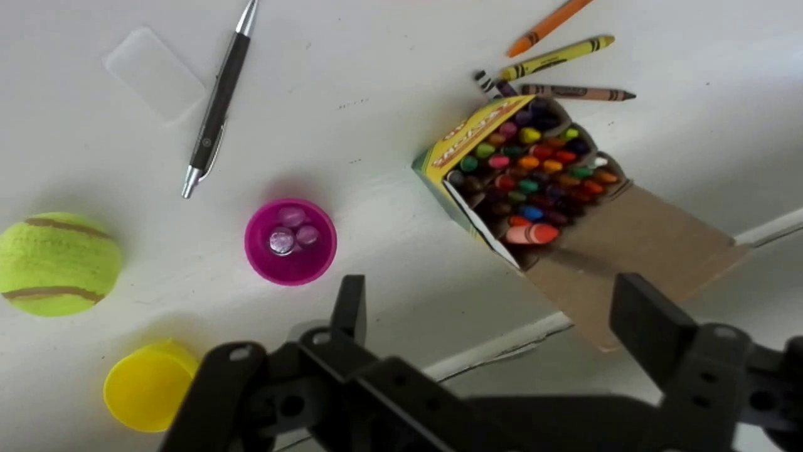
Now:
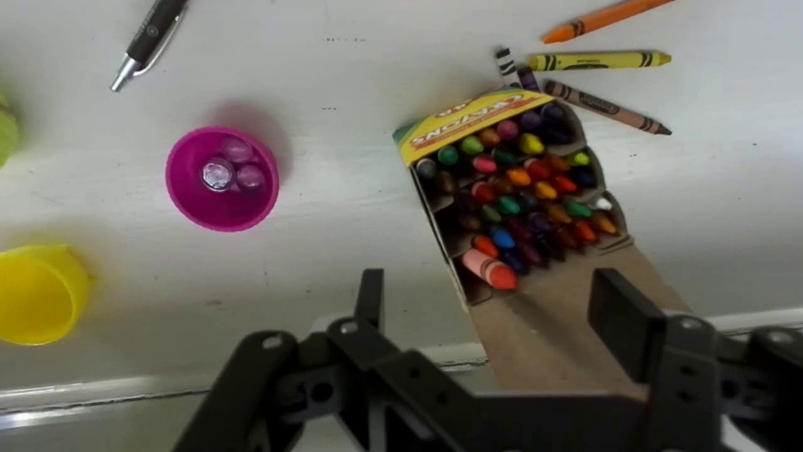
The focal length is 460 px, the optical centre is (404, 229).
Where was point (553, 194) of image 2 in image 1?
[560, 167]
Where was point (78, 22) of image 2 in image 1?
[146, 154]
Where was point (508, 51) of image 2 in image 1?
[484, 72]
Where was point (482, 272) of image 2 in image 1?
[527, 237]
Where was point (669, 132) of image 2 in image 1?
[633, 95]
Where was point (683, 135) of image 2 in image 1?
[646, 94]
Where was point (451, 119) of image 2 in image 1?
[458, 137]
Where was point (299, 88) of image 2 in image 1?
[327, 152]
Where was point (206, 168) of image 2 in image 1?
[271, 238]
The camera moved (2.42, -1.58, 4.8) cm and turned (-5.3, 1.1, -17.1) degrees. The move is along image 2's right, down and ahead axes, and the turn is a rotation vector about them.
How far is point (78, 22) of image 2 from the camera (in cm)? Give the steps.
Match in image 1: (146, 154)
Lens distortion: small
Corrected for the turn = (146, 154) rotated by (5.3, -1.1, 17.1) degrees = (168, 32)
Parallax in x = 168 − 78 = 90 px
Pixels from centre = 168 − 404 = -236 px
Depth = (focal length × move right − pixels from centre × move ahead) / parallax = (460 × 2.42 − (-236) × 4.8) / 90 = (1113.2 − (-1132.8)) / 90 = 2246 / 90 = 25.0 cm
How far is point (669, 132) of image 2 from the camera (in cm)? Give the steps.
Match in image 1: (633, 95)
Lens distortion: small
Corrected for the turn = (633, 95) rotated by (5.3, -1.1, 17.1) degrees = (664, 124)
Parallax in y = 124 − 132 = -8 px, too small to triangulate
Depth ≈ 30.0 cm
